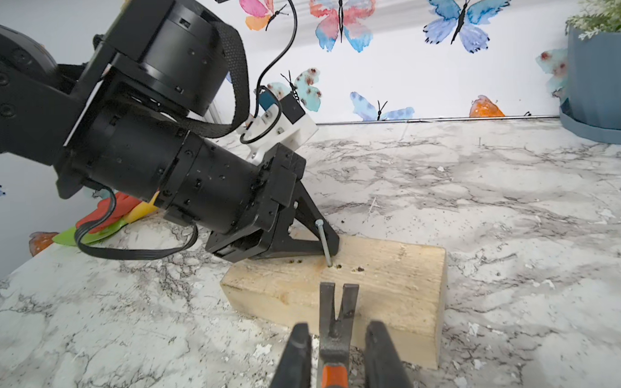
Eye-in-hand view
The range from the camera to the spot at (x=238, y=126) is 210 mm.
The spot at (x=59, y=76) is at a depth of 156 mm.
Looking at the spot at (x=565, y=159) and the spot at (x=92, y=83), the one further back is the spot at (x=565, y=159).
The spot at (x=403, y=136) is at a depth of 514 mm.
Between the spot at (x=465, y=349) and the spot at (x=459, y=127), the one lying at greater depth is the spot at (x=459, y=127).
